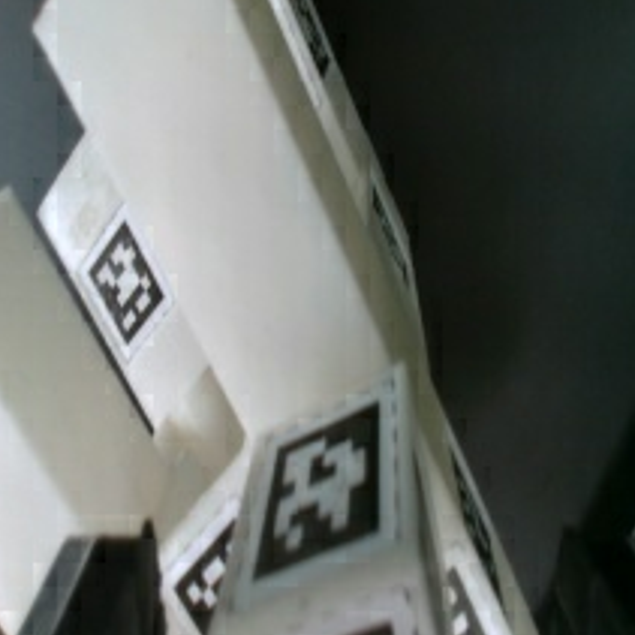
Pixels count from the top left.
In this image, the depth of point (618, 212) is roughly 182 millimeters.
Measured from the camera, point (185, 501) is 126 millimeters away.
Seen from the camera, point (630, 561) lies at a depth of 72 millimeters.
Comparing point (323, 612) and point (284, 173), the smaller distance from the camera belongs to point (323, 612).
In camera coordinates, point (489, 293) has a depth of 193 millimeters.
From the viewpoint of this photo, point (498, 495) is 213 millimeters away.
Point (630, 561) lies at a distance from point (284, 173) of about 66 millimeters.
